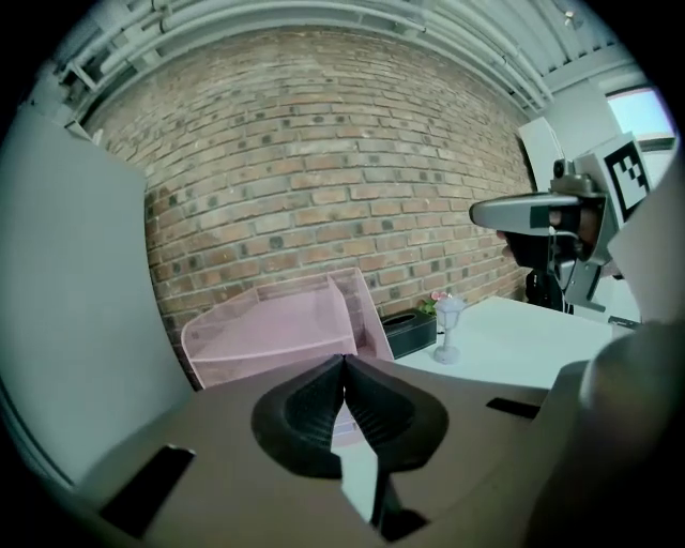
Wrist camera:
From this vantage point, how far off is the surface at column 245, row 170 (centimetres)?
40.9 cm
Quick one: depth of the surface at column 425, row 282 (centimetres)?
57.0 cm
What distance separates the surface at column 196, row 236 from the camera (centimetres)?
40.3 cm
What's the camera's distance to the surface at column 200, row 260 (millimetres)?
415 mm
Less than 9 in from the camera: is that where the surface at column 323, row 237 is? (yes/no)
No
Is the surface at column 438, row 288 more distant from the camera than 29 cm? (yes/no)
Yes
